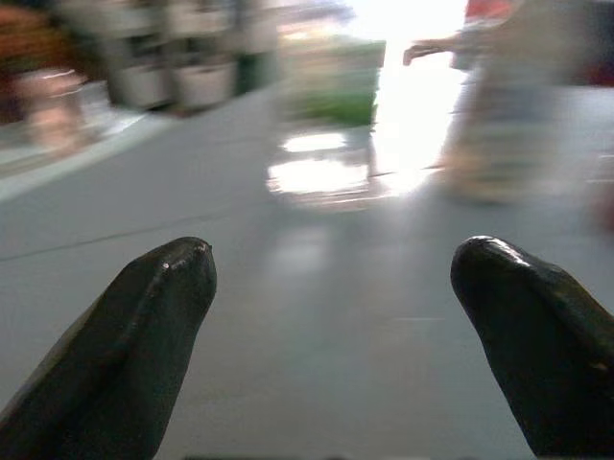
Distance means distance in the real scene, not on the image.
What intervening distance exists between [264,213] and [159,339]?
167 millimetres

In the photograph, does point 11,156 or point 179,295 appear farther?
point 11,156

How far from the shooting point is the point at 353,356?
144 mm

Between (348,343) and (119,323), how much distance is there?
0.338 feet

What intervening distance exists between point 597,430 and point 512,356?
0.021 metres

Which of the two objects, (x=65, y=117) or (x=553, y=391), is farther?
(x=65, y=117)

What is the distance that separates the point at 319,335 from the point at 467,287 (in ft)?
0.237

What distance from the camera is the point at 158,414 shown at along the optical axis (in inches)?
2.71

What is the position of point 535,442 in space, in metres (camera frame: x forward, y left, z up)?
(0.070, -0.041, -0.039)

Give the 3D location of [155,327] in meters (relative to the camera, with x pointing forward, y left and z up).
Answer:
(0.067, 0.027, -0.017)

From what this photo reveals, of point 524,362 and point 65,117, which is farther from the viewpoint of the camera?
point 65,117

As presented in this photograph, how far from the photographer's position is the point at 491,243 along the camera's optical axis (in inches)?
3.46

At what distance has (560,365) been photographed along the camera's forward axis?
2.54 inches

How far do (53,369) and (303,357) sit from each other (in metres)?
0.096

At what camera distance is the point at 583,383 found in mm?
60

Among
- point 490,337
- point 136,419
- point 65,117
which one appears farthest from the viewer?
point 65,117

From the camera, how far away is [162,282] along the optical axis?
7.1 centimetres

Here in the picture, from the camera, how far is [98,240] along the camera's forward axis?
0.204 m

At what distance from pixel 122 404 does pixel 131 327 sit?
0.011m

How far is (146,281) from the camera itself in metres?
0.070

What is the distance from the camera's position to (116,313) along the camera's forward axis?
63mm

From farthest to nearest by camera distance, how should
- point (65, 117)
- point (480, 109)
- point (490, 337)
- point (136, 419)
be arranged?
point (65, 117) > point (480, 109) > point (490, 337) > point (136, 419)

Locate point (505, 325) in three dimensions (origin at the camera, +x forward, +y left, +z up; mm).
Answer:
(80, -41, -20)
